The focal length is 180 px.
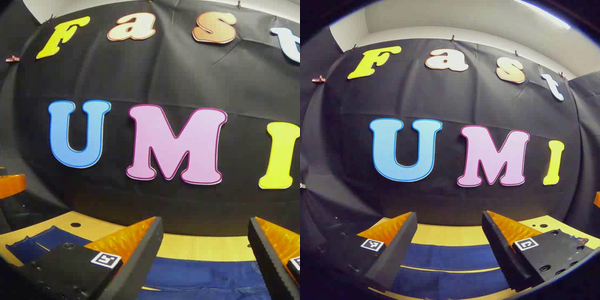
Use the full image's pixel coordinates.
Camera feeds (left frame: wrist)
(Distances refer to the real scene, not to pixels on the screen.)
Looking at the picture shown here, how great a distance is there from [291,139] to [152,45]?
2.529 ft

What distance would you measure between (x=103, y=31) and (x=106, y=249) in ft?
3.31

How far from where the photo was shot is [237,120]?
584 mm

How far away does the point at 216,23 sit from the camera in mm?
591

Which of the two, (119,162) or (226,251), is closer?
(226,251)

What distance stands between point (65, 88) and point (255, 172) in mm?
954

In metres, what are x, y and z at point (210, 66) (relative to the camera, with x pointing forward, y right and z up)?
(0.603, 0.226, 0.393)

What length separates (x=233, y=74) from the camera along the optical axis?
583 mm

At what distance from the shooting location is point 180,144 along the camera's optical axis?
63.0 cm

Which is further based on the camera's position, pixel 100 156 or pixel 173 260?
pixel 100 156

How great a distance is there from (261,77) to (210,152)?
0.43 m

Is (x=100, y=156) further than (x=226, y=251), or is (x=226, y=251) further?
(x=100, y=156)

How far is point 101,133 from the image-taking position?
722 mm

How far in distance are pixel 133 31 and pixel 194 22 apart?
30.5cm

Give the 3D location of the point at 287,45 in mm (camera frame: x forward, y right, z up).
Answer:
(517, 638, 613)

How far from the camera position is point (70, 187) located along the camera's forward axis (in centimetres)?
80.1

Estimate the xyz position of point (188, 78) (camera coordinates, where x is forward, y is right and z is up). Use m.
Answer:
(0.620, 0.136, 0.317)

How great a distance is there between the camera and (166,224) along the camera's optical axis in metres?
0.69

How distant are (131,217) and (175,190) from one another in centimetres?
26.3

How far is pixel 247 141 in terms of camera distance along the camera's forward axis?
577 mm

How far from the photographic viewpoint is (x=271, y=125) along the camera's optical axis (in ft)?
1.80
